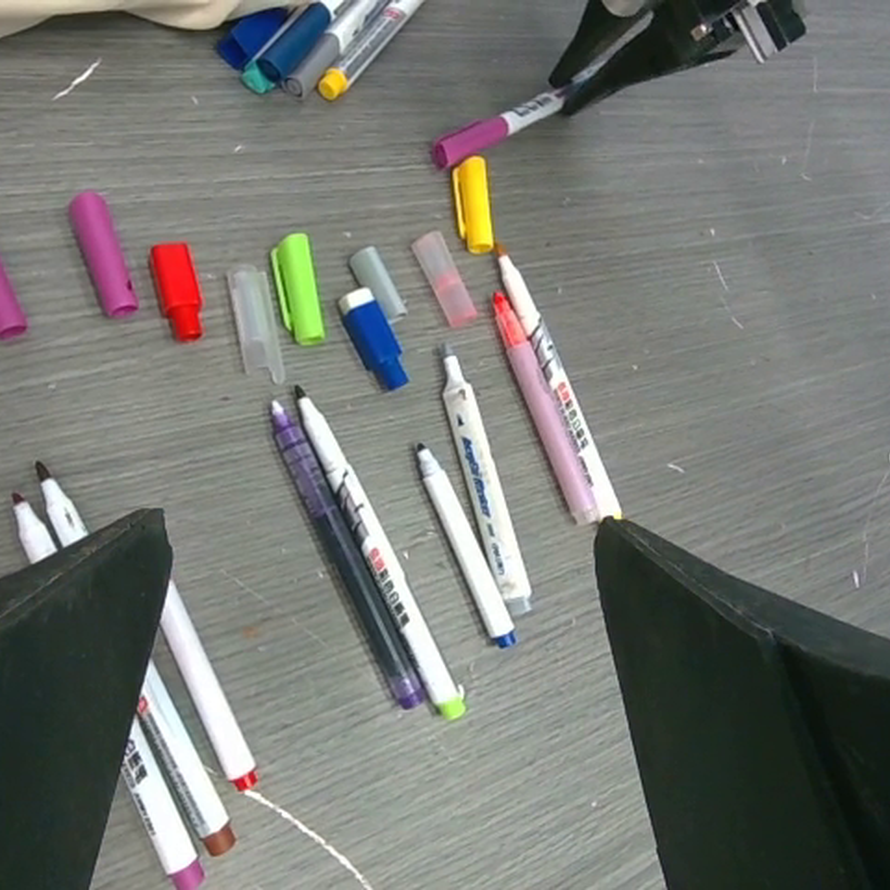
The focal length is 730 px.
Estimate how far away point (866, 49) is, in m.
0.48
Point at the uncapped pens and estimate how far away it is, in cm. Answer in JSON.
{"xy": [379, 555], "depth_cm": 26.3}
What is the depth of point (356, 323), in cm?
27.9
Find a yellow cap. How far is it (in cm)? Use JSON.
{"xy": [473, 203], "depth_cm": 31.4}
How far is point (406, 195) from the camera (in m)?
0.31
